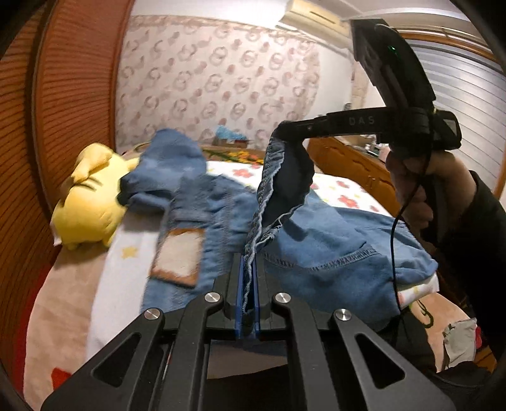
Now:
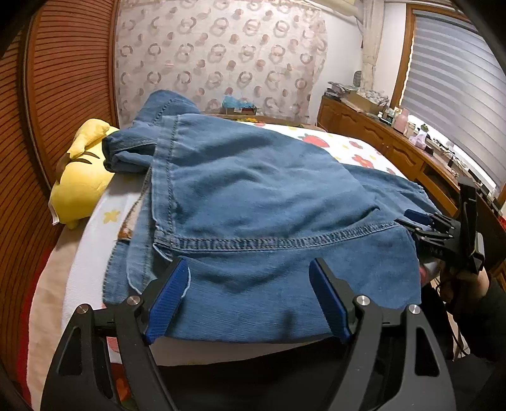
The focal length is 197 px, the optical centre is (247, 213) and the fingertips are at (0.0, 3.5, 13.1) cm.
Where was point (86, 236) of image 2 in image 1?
[108, 267]
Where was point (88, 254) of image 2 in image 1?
[110, 284]
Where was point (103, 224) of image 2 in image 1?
[122, 259]
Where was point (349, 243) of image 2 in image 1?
[337, 272]
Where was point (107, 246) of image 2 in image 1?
[130, 280]
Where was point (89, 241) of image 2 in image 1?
[110, 272]
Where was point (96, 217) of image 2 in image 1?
[114, 251]
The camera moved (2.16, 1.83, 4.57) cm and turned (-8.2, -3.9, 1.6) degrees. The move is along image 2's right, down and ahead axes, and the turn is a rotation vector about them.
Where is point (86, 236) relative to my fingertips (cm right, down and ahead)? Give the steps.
In image 1: (108, 267)
Lens distortion: too large to triangulate
Depth by eye ≈ 16.4 cm
Right of the camera ≈ -18.0 cm
Down from the camera ≈ 2.6 cm
Offset = (right, down, depth) − fingertips = (-18.0, 2.6, 16.4) − (0.0, 3.5, 13.1) = (-18.0, -0.9, 3.3) cm
Would the fingertips close on that exact spot? no
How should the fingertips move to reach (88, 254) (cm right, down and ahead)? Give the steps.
In image 1: (110, 284)
Lens distortion: too large to triangulate
Depth by eye ≈ 14.9 cm
Right of the camera ≈ -16.3 cm
Down from the camera ≈ 4.3 cm
Offset = (right, down, depth) − fingertips = (-16.3, 4.3, 14.9) − (0.0, 3.5, 13.1) = (-16.3, 0.8, 1.8) cm
Would the fingertips close on that exact spot? no
